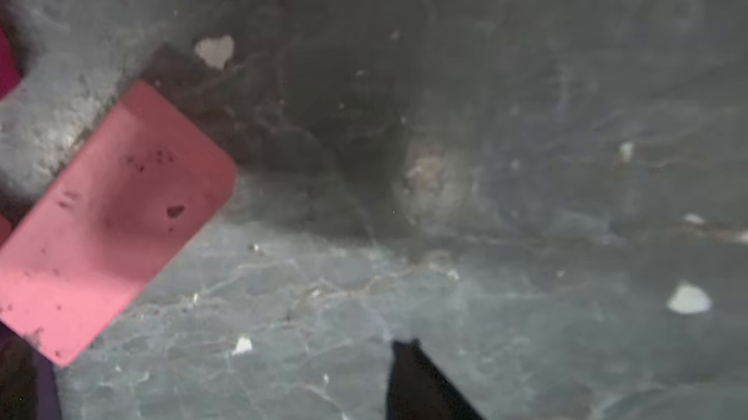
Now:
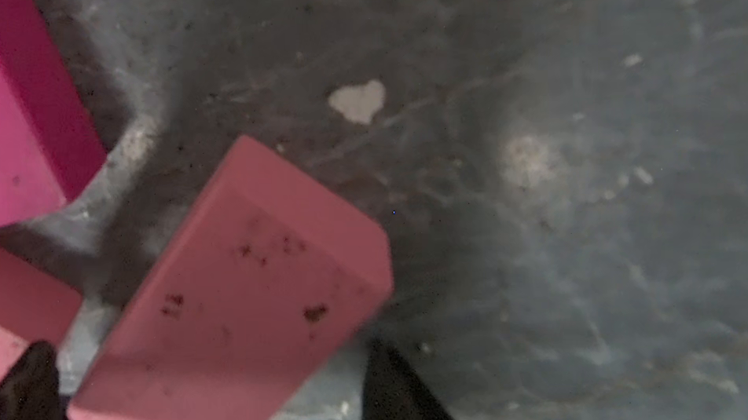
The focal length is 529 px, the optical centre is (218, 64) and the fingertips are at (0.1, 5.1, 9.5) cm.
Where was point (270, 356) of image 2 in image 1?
[139, 244]
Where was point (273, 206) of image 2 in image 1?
[151, 127]
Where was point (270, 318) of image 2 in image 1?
[142, 214]
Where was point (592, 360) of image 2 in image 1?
[368, 256]
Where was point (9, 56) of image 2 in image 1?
out of view
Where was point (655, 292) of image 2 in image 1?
[408, 204]
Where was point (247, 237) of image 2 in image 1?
[131, 149]
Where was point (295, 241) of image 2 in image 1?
[166, 154]
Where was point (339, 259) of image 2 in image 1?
[196, 171]
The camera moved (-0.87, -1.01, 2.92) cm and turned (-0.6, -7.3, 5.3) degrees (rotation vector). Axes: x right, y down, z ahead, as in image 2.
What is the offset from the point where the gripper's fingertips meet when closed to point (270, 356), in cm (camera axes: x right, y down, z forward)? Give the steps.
Match in image 1: (139, 244)
Lens distortion: small
Without the rotation = (139, 244) rotated by (0.6, 7.3, -5.3) degrees = (223, 240)
Shift in y = 240 - 356 = -116 px
Pixels from centre = 240 - 64 = 176 px
Depth = (focal length × move down - pixels from centre × move ahead) / shift = (529 × (-1.01) - 176 × 2.92) / (-116) = (-534.29 - 513.92) / (-116) = -1048.21 / (-116) = 9.0 cm
Right of the camera ≈ 0.9 cm
Down from the camera ≈ 4.7 cm
Offset = (right, down, depth) - fingertips = (0.9, 4.7, 9.0) - (0.1, 5.1, 9.5) = (0.8, -0.4, -0.5) cm
Between the fingers? yes
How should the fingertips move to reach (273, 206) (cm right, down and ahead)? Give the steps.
Match in image 1: (151, 127)
Lens distortion: small
Without the rotation = (151, 127) rotated by (0.6, 7.3, -5.3) degrees = (224, 124)
Shift in y = 124 - 206 = -82 px
Pixels from centre = 124 - 64 = 60 px
Depth = (focal length × move down - pixels from centre × move ahead) / shift = (529 × (-1.01) - 60 × 2.92) / (-82) = (-534.29 - 175.2) / (-82) = -709.49 / (-82) = 8.7 cm
Right of the camera = (x - centre x) × depth / focal length = (273 - 218) × 8.7 / 529 = 0.9 cm
Down from the camera = (y - centre y) × depth / focal length = (206 - 64) × 8.7 / 529 = 2.3 cm
Offset = (right, down, depth) - fingertips = (0.9, 2.3, 8.7) - (0.1, 5.1, 9.5) = (0.8, -2.8, -0.8) cm
Between the fingers? no
